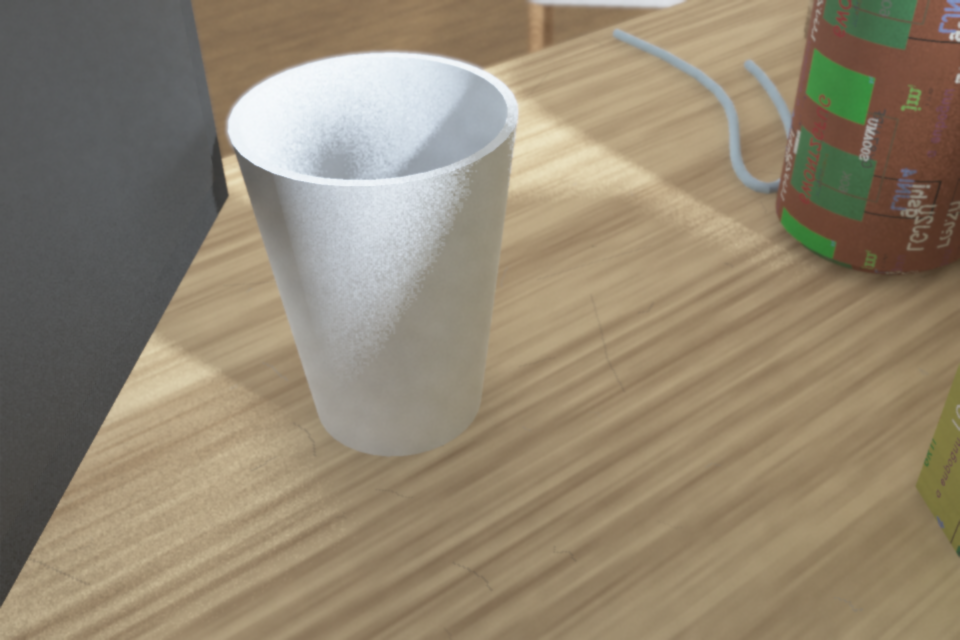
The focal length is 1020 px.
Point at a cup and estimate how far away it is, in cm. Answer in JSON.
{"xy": [383, 244], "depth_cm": 27.4}
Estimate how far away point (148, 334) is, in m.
0.253
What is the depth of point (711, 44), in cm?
59.5
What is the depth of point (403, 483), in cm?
32.8
